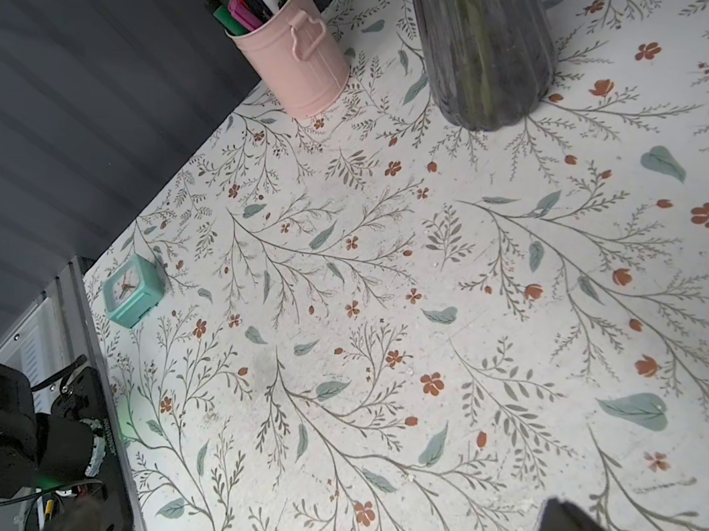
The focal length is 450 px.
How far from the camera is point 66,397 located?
0.49 m

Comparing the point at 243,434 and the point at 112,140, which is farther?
the point at 112,140

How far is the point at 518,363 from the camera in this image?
30.9cm

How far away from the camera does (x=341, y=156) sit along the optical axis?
47.6 cm

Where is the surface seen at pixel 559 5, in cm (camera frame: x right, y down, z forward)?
(18.7, -22.3, 42.9)

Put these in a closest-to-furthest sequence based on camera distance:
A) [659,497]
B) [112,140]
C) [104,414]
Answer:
[659,497], [104,414], [112,140]

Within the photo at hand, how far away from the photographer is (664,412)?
10.38 inches

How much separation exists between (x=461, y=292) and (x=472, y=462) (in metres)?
0.11

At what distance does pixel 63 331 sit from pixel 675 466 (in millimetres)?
649

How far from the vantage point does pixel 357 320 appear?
1.251ft

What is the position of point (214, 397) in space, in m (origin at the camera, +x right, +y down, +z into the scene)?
(-0.132, 0.116, 0.414)

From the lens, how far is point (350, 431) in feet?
1.12

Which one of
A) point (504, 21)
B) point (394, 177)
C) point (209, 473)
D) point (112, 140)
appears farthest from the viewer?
point (112, 140)

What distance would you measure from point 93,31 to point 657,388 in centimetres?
64.3

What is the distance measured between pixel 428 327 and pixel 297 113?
11.87 inches

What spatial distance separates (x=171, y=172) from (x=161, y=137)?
5.1 cm

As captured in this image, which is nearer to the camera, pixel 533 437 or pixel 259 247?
pixel 533 437

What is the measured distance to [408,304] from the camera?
0.37 m

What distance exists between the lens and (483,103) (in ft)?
1.22

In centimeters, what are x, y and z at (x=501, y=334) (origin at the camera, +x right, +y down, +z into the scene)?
(10.2, 4.5, 32.3)

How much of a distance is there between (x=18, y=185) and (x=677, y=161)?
700 millimetres

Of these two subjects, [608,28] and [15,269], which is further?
[15,269]

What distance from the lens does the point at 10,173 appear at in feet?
1.80
